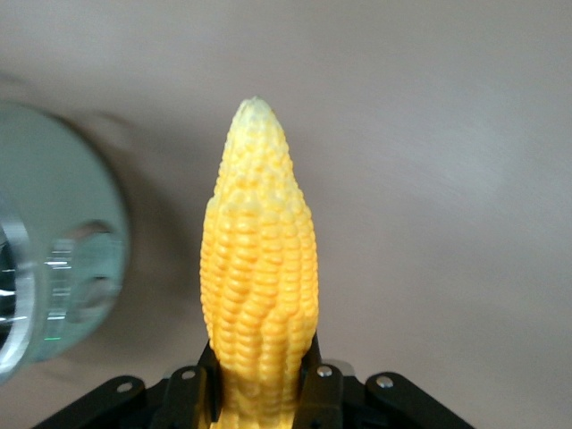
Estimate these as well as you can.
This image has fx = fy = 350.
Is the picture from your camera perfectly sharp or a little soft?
A little soft
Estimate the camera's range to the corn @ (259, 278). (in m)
0.115 m
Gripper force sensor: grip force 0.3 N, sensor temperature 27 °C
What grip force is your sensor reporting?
0.3 N
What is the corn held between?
Your black gripper fingers
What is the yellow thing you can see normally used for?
Eating as food
